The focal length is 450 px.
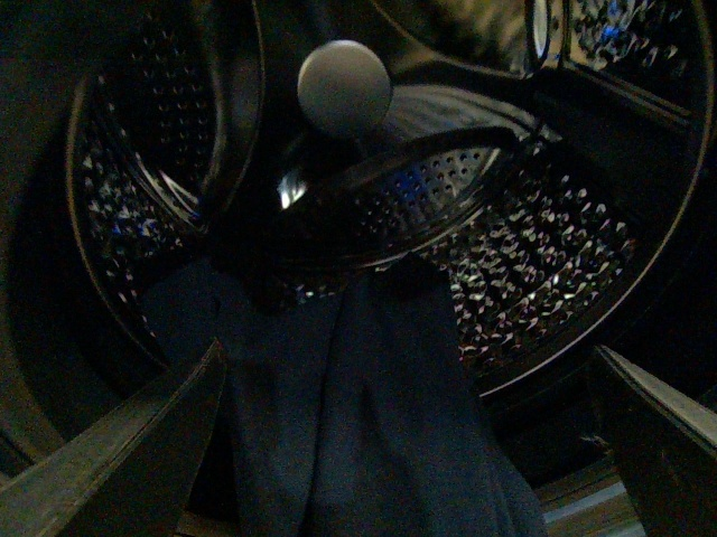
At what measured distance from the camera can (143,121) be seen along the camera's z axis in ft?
1.531

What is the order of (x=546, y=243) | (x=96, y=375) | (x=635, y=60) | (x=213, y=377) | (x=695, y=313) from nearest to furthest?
(x=213, y=377)
(x=96, y=375)
(x=695, y=313)
(x=635, y=60)
(x=546, y=243)

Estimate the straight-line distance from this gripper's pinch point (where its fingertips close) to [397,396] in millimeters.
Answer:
182

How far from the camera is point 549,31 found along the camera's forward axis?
48.5 centimetres

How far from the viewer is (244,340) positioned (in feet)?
0.802

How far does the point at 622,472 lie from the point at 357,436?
17.9 cm

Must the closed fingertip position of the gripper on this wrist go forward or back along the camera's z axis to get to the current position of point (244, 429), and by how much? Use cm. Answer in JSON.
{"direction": "forward", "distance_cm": 11.8}

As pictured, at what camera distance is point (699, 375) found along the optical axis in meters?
0.248

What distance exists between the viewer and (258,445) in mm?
221

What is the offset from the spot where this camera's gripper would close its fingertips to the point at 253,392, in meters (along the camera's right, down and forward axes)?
(-0.065, 0.043, 0.130)

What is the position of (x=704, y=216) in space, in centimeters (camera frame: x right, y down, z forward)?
(18.3, -3.1, 23.5)

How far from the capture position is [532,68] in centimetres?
52.1

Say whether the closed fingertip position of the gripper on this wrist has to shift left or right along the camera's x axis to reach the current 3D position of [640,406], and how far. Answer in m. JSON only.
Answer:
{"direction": "right", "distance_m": 0.041}

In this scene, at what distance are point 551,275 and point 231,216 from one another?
37.4cm

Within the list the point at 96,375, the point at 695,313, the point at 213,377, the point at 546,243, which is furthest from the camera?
the point at 546,243

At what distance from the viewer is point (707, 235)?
0.772 ft

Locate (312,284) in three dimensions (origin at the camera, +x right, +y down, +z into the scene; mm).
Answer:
(-60, 13, 585)

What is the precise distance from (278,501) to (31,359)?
0.408 feet

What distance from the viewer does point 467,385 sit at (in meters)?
0.293

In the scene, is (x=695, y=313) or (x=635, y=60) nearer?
(x=695, y=313)

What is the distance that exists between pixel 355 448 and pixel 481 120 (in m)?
0.489

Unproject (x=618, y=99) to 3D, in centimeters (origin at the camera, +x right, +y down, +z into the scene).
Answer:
(25.3, -17.1, 43.0)

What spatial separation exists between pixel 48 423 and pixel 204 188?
38.6 cm

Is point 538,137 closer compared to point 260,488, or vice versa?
point 260,488

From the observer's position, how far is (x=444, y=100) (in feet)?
1.873

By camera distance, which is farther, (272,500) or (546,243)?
(546,243)

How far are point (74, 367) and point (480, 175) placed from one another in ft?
1.791
